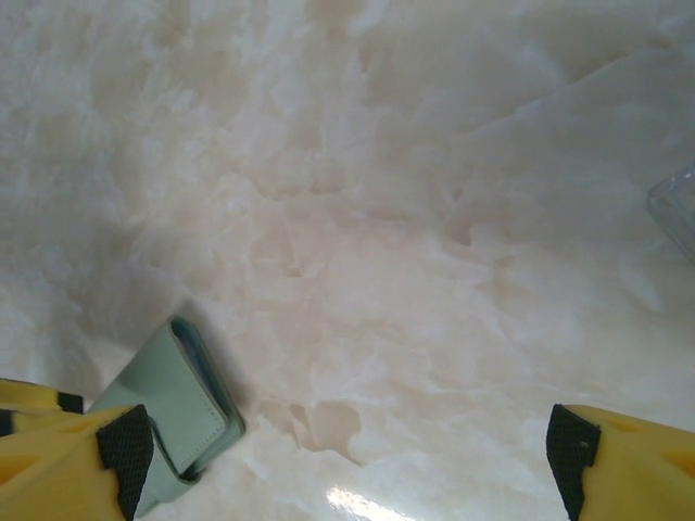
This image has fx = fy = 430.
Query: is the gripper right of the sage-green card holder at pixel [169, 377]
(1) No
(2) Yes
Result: (2)
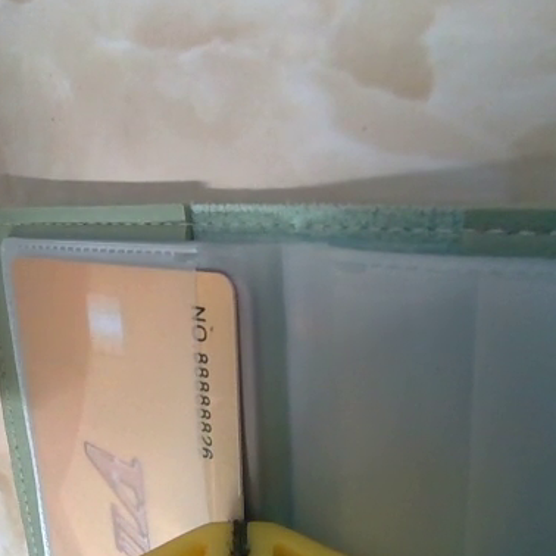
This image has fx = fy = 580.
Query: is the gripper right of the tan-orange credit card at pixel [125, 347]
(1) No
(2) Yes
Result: (2)
